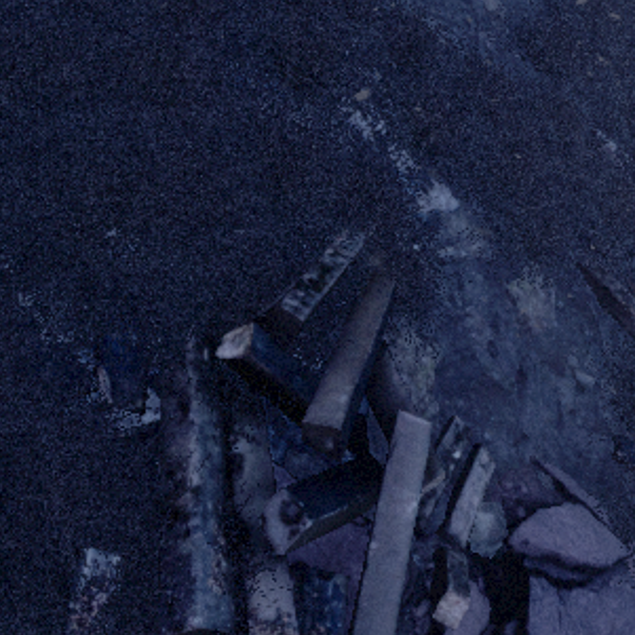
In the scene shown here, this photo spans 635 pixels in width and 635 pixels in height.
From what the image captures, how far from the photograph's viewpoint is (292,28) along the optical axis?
14.9 feet

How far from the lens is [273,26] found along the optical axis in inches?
177

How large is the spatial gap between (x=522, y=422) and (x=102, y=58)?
3272mm

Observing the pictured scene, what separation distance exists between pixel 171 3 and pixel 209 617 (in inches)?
132

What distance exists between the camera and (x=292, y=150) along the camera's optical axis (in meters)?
3.94

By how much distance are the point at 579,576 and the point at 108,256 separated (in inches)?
119

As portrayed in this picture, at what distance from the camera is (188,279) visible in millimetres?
3180

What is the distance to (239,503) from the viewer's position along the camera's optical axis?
117 inches

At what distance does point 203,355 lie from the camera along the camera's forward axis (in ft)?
10.7

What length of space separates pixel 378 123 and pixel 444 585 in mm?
3043

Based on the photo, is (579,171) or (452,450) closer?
(452,450)

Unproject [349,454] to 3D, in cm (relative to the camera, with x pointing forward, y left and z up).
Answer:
(363, -19, -71)

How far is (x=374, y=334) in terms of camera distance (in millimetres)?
3577

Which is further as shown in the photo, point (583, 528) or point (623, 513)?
point (623, 513)

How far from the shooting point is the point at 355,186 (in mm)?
4343

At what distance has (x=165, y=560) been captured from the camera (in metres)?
2.67

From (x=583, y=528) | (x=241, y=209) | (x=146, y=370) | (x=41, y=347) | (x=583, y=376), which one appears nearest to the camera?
(x=41, y=347)

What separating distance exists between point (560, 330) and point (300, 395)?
2.59m

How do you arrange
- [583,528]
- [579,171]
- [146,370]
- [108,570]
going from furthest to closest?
[579,171], [583,528], [146,370], [108,570]

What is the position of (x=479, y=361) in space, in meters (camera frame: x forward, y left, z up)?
(4.42, -1.09, -0.28)

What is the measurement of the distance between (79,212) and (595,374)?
12.4ft

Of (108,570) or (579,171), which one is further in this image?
(579,171)

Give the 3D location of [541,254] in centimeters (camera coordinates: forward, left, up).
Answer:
(512, -177, 51)
